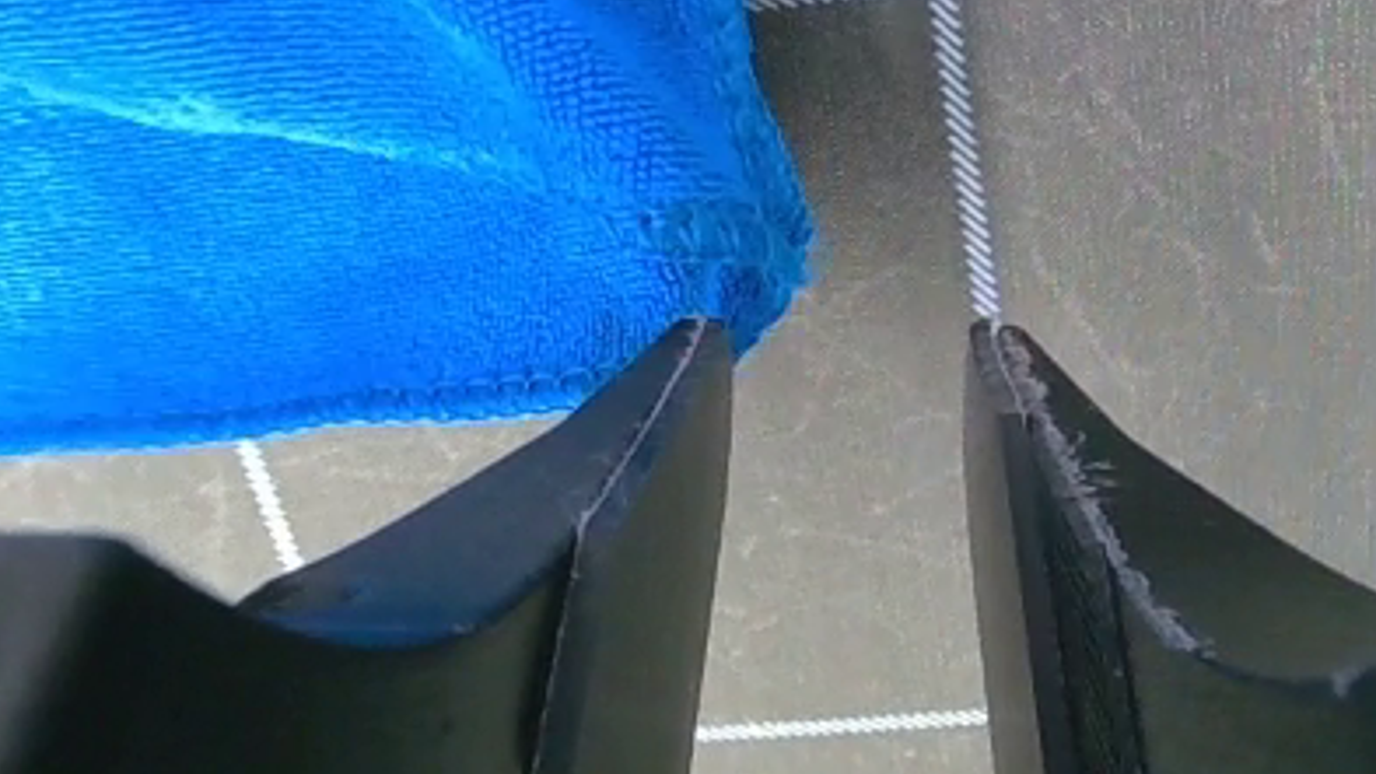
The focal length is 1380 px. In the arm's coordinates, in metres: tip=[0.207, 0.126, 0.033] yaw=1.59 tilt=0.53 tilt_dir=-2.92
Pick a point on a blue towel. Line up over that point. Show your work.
Blue towel: pixel (243, 8)
Going straight down, the gripper lands at: (865, 280)
Gap right in the picture: about -0.068 m
Gap up in the picture: about 0.035 m
Picture right, in the arm's axes = (cos(yaw), sin(yaw)) = (cos(1.59), sin(1.59)) = (-0.019, 1.000)
Picture up, in the arm's axes = (-sin(yaw), cos(yaw)) = (-1.000, -0.019)
Move = gap right * picture right + gap up * picture up = -0.068 * (-0.019, 1.000) + 0.035 * (-1.000, -0.019) = (-0.034, -0.069) m
New position = tip + move = (0.207, 0.126) + (-0.034, -0.069) = (0.173, 0.057) m
Length of the move = sqrt((-0.034)^2 + (-0.069)^2) = 0.077 m
Lined up before the move (within 0.02 m)? 0.077 >= 0.02, so no
